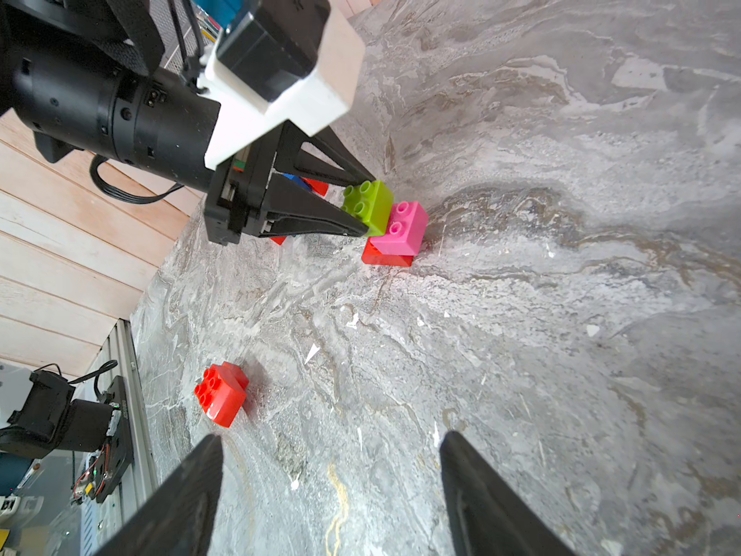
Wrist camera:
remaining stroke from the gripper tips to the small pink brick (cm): 15.1
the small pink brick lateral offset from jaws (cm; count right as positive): 5.1
